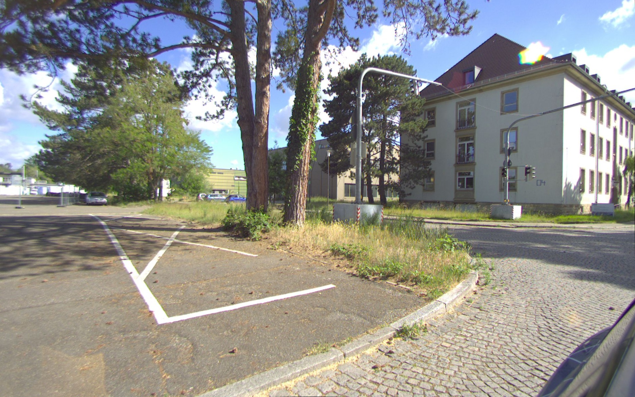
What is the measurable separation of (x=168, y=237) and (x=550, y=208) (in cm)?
3027

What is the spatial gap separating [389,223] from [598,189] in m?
33.4

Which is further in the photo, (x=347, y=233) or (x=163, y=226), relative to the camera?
(x=163, y=226)

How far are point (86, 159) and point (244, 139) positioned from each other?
39962 millimetres

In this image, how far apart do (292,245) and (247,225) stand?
7.71ft

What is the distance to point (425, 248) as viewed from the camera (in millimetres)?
7523

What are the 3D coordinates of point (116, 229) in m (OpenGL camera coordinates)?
(-6.26, -1.05, -10.42)

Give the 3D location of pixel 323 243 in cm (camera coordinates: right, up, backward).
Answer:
(25, -114, -804)

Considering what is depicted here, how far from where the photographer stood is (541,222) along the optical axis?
778 inches

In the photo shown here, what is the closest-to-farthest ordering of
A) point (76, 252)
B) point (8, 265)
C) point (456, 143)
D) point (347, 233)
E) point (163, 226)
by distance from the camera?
point (8, 265) → point (76, 252) → point (347, 233) → point (163, 226) → point (456, 143)

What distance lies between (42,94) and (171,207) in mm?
14575

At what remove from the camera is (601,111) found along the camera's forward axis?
32604 millimetres

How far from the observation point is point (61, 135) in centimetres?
3843

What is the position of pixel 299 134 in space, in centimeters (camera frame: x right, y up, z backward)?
(-43, 182, -1032)

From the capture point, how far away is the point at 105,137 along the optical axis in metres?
33.7

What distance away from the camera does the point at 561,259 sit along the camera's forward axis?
798 centimetres

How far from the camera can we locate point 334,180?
50.3m

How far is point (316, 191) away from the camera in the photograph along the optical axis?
177ft

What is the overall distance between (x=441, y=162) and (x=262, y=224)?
30.9 meters

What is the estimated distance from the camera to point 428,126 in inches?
1462

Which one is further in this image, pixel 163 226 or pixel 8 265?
pixel 163 226

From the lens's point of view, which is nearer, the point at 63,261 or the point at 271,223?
the point at 63,261

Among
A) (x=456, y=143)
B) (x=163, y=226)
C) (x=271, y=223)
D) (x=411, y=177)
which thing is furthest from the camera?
(x=456, y=143)
